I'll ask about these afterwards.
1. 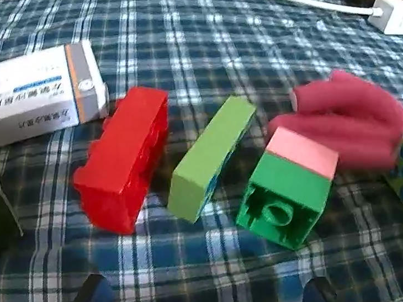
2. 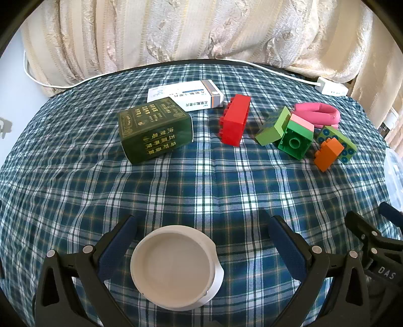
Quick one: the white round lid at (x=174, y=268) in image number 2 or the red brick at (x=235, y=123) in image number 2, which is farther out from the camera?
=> red brick
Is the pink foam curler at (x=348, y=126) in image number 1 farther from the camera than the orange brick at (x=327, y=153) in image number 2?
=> Yep
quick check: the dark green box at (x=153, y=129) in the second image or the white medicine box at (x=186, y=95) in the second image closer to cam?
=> dark green box
